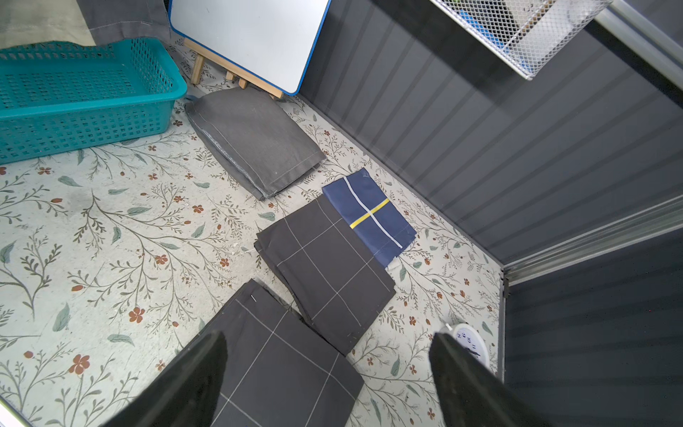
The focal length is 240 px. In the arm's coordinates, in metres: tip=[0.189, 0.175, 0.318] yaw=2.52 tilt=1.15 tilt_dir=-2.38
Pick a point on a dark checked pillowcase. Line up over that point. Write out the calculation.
Dark checked pillowcase: pixel (280, 369)
Going straight down, the gripper lands at: (248, 385)
Error right in the image ≈ 0.040 m
Error up in the image ≈ 0.019 m
Image right, in the arm's axes = (cos(yaw), sin(yaw)) = (cos(2.52), sin(2.52)) = (-0.813, 0.582)
Image up, in the arm's axes = (-sin(yaw), cos(yaw)) = (-0.582, -0.813)
Move = error right × image right + error up × image up = 0.040 × (-0.813, 0.582) + 0.019 × (-0.582, -0.813) = (-0.044, 0.008) m
New position = tip + move = (0.189, 0.175) + (-0.044, 0.008) = (0.145, 0.183) m
Distance to move = √((-0.044)² + 0.008²) = 0.045 m
Lined up before the move (within 0.02 m)? 0.045 ≥ 0.02, so no
